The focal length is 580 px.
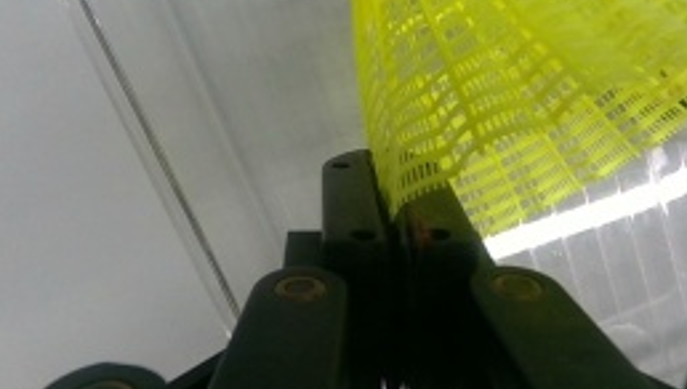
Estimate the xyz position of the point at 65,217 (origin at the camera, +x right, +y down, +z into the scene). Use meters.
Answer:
(-0.077, 0.006, 0.160)

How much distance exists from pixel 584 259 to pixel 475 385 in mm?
113

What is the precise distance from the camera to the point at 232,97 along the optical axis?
0.521 feet

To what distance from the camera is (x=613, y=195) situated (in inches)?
6.85

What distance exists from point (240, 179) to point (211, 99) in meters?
0.023

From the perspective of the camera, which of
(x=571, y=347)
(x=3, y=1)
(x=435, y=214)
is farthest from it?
(x=3, y=1)

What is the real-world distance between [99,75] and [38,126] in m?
0.022

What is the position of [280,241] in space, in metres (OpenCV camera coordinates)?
(-0.018, 0.014, 0.167)

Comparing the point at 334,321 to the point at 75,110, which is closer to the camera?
the point at 334,321

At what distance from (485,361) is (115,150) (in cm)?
12.2

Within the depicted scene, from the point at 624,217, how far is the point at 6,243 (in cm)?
18.0

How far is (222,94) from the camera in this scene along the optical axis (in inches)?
6.24

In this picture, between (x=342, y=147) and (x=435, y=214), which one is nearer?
(x=435, y=214)

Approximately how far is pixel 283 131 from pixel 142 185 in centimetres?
4.2

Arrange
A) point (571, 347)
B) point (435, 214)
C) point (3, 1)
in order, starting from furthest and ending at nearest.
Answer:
point (3, 1) → point (435, 214) → point (571, 347)

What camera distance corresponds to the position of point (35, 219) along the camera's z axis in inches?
6.28

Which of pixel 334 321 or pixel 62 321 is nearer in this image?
pixel 334 321

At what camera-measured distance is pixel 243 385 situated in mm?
61

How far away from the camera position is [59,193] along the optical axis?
0.159m

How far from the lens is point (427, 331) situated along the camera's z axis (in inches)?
3.35

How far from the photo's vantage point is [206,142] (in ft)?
0.526

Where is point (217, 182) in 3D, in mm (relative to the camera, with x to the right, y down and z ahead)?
(-35, -3, 162)

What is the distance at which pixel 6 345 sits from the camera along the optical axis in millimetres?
164
